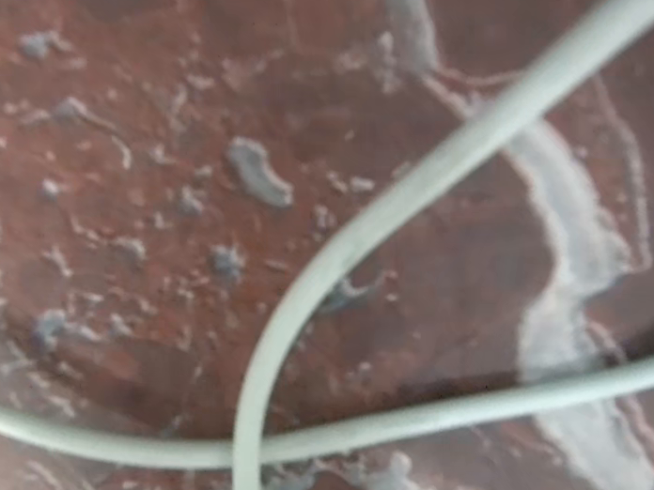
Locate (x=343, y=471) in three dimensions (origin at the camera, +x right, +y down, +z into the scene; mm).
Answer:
(2, 31, 91)

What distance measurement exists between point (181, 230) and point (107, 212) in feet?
0.033

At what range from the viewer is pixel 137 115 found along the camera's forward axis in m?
0.080

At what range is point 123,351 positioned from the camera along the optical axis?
0.084 m

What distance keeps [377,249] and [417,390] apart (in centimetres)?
2.0

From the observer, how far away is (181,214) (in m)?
0.082

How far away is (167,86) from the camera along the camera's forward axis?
0.080m

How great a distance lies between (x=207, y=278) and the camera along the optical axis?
84 mm

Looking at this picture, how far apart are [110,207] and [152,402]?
0.026m

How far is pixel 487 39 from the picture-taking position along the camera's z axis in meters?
0.085

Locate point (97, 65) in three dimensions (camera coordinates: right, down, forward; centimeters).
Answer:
(-2.9, -2.1, 7.8)

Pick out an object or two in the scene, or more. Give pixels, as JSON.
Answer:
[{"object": "gripped charging cable", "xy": [428, 176]}]

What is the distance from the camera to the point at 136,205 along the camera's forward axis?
81 millimetres

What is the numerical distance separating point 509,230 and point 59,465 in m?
0.070

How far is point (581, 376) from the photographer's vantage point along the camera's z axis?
0.094 m
